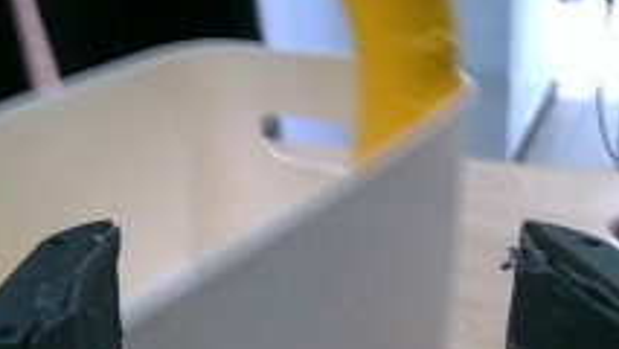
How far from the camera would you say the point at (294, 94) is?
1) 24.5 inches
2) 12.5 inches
2
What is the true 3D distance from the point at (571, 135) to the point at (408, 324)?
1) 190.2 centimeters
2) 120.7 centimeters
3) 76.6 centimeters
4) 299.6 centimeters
1
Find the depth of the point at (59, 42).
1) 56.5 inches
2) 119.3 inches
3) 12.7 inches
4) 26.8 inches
1
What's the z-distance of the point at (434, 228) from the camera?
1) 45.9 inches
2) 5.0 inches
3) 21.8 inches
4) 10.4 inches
4
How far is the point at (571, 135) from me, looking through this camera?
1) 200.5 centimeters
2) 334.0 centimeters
1
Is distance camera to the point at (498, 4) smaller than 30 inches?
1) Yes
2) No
2
